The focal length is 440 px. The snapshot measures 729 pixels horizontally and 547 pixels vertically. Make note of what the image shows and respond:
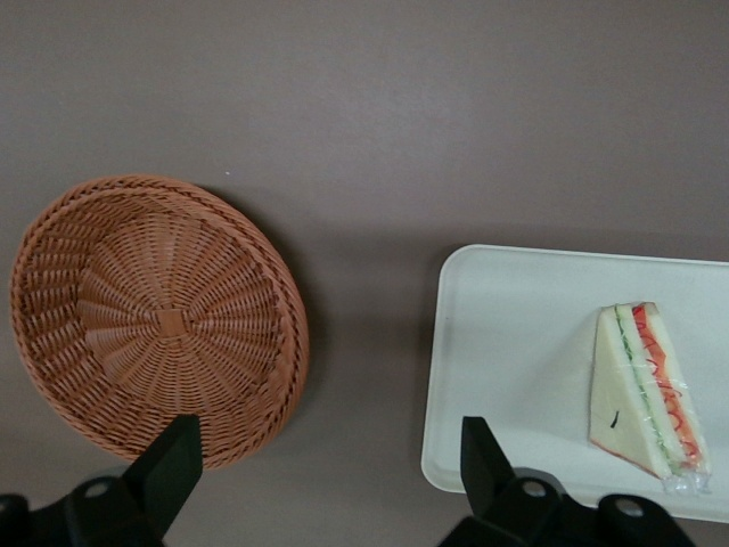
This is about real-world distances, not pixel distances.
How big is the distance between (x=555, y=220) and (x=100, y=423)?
0.49m

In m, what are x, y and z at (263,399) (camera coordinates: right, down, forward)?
(-0.104, 0.120, 0.441)

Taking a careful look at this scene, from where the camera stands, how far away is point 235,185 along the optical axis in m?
0.42

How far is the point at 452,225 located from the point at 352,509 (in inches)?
13.22

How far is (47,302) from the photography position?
1.425ft

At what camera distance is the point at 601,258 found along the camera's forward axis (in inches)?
15.84

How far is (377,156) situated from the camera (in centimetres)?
40.4

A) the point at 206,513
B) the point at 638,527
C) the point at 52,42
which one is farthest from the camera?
the point at 206,513

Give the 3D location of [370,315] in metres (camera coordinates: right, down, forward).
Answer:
(0.003, 0.035, 0.439)

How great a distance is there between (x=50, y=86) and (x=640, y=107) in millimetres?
538

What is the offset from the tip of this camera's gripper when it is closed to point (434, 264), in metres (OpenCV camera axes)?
(0.076, -0.066, 0.258)

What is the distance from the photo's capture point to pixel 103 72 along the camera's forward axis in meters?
0.41

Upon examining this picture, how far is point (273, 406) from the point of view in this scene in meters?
0.42

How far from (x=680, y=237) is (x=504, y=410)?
0.749 ft

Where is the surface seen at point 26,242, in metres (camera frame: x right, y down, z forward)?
(-0.311, -0.034, 0.400)

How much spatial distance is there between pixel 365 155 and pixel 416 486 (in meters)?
0.35

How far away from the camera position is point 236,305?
436mm

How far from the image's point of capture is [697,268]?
0.40m

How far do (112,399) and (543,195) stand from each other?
0.48 metres

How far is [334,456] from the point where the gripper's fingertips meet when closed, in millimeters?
349

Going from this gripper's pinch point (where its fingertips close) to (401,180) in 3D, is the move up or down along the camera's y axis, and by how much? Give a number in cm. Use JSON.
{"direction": "up", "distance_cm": 14.3}

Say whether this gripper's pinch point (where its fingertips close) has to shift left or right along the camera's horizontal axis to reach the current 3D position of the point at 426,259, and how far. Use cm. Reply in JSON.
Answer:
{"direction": "right", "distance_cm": 6.8}

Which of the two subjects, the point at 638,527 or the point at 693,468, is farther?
the point at 693,468

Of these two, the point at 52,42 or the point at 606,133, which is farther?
the point at 52,42

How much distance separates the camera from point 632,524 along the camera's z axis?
0.292ft

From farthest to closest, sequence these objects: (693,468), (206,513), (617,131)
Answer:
(206,513) → (617,131) → (693,468)

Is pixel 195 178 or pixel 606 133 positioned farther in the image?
pixel 195 178
